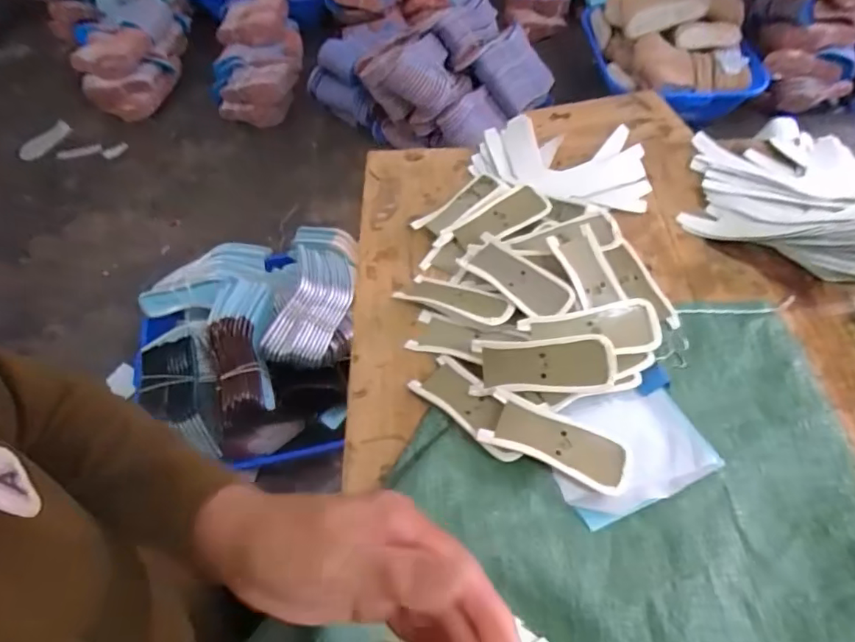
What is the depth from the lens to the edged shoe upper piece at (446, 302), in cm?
52.9
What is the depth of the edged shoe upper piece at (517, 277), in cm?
52.3
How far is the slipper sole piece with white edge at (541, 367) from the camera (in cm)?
45.5
